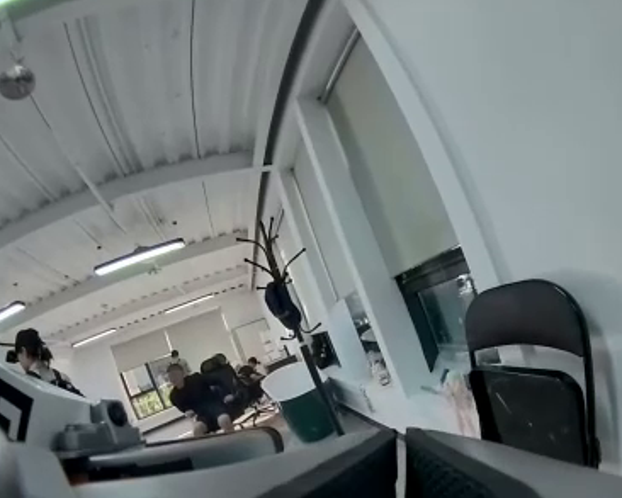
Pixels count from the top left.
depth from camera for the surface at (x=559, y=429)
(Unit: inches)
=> 13.4 in
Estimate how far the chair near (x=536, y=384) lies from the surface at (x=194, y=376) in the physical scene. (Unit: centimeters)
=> 354.1 cm
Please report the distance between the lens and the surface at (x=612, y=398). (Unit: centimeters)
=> 28.8 cm
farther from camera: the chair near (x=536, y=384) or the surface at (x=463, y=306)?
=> the surface at (x=463, y=306)
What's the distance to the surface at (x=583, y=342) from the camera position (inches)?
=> 12.8 in
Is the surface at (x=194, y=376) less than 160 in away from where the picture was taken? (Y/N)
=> Y
